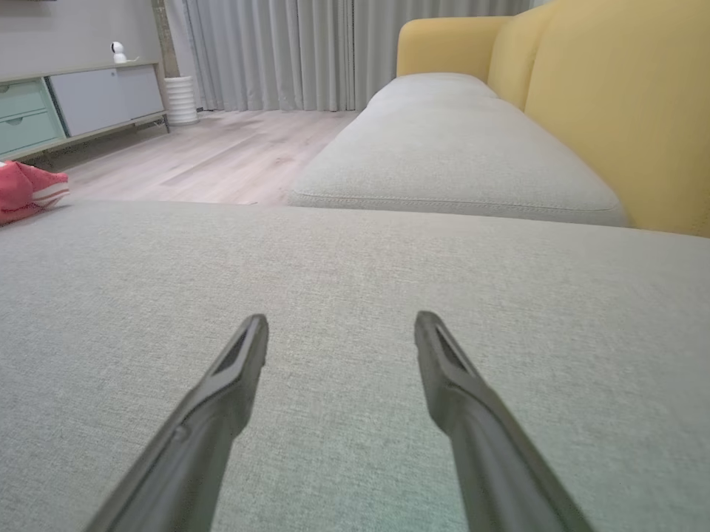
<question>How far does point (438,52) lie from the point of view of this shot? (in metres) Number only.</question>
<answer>2.518</answer>
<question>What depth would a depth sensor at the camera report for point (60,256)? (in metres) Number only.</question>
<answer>0.321</answer>
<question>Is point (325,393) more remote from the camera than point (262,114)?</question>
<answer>no</answer>
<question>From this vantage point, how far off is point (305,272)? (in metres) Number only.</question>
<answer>0.286</answer>
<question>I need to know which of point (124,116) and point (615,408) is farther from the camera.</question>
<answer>point (124,116)</answer>
